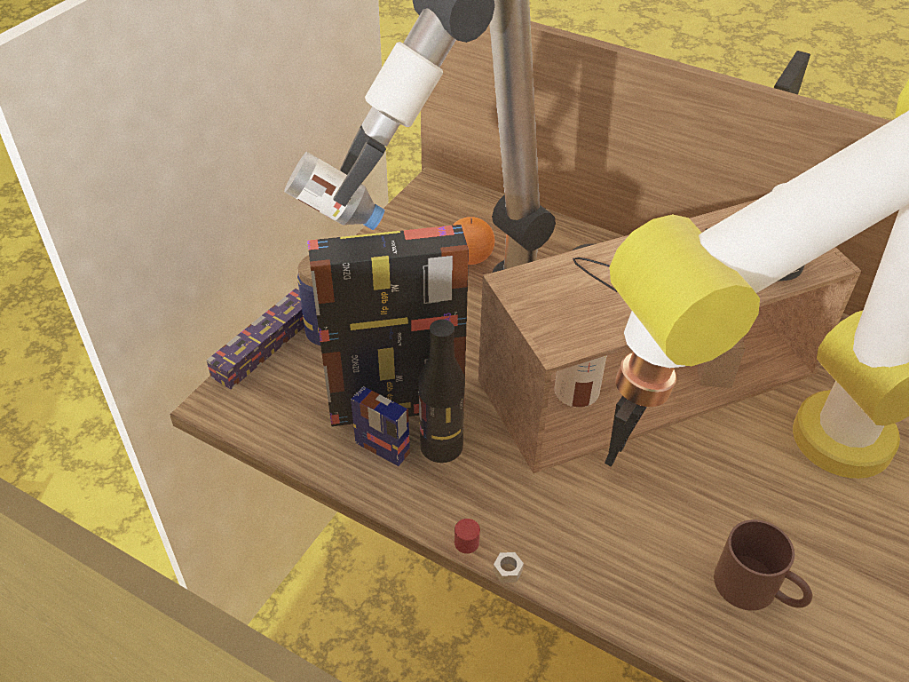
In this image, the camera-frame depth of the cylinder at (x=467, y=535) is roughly 114.3 cm.
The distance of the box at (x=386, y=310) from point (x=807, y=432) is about 60.0 cm.
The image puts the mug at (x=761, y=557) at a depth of 114.8 cm.
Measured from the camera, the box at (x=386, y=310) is 116.0 cm away.
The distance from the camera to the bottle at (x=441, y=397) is 116.3 cm.
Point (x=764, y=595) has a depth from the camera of 108.7 cm.
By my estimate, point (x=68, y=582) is 64.7 cm from the camera.
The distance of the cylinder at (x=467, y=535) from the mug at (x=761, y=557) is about 36.7 cm.
